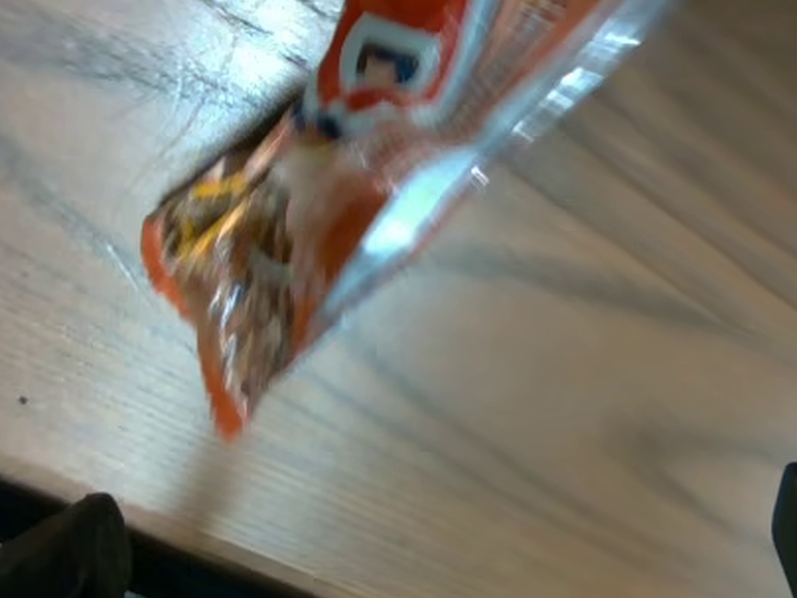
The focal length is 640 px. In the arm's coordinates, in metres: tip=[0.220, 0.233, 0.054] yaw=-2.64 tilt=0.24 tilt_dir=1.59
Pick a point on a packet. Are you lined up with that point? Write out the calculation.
Packet: at (533, 6)
Going straight down, the gripper lands at: (468, 274)
Offset right in the image ≈ 0.010 m
Offset up in the image ≈ 0.060 m
Image right, in the arm's axes = (cos(yaw), sin(yaw)) = (cos(-2.64), sin(-2.64)) = (-0.877, -0.481)
Image up, in the arm's axes = (-sin(yaw), cos(yaw)) = (0.481, -0.877)
Move = offset right · image right + offset up · image up = 0.010 · (-0.877, -0.481) + 0.060 · (0.481, -0.877) = (0.020, -0.057) m
New position = tip + move = (0.220, 0.233) + (0.020, -0.057) = (0.240, 0.176) m
Length of the move = √(0.020² + (-0.057)²) = 0.060 m
Lined up (within 0.02 m)? 0.060 ≥ 0.02, so no
